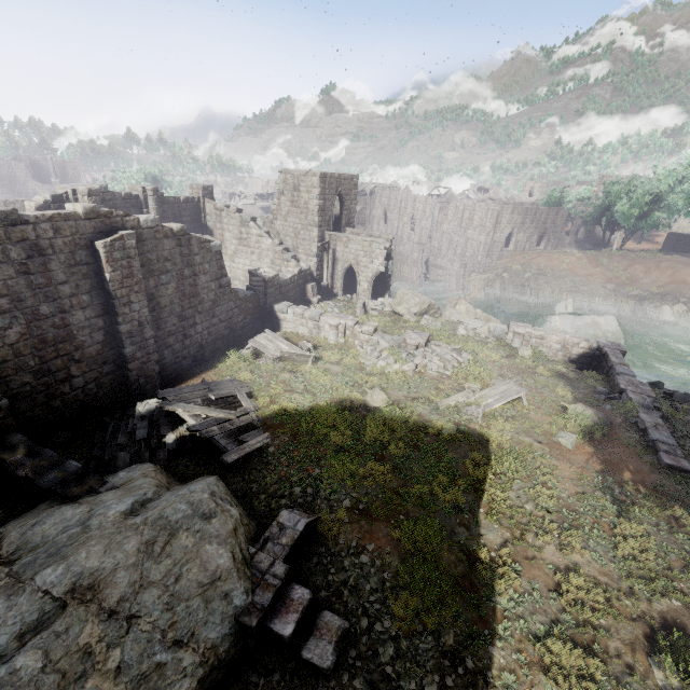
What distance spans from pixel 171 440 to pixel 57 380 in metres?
4.42

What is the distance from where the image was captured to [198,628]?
20.3ft

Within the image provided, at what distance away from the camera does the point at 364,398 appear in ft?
48.1

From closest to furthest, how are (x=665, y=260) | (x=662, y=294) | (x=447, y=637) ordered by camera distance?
(x=447, y=637) → (x=662, y=294) → (x=665, y=260)

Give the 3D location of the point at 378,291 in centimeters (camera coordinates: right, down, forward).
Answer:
(320, -502, 3247)

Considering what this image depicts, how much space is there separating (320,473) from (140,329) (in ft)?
30.1

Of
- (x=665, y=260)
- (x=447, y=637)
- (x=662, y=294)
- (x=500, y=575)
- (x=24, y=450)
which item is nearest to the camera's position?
(x=447, y=637)

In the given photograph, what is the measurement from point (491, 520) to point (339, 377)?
8.97 meters

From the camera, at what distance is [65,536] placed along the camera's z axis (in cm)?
722

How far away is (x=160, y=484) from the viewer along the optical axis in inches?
355

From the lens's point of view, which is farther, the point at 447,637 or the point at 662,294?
the point at 662,294

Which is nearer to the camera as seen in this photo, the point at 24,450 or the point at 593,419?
the point at 24,450

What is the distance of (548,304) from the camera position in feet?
123

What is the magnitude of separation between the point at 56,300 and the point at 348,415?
1059 centimetres

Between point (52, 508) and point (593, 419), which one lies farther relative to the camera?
point (593, 419)

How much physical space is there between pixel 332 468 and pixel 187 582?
5.08m

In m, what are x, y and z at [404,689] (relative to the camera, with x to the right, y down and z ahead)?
(1.08, 6.19, 6.20)

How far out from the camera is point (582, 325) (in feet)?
101

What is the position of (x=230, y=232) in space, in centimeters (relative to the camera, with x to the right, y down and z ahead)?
(-894, -878, 2688)

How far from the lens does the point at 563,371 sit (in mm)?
17609

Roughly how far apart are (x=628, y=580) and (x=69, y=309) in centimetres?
1740

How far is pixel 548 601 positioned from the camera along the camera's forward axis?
7582 mm

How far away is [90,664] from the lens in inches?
217
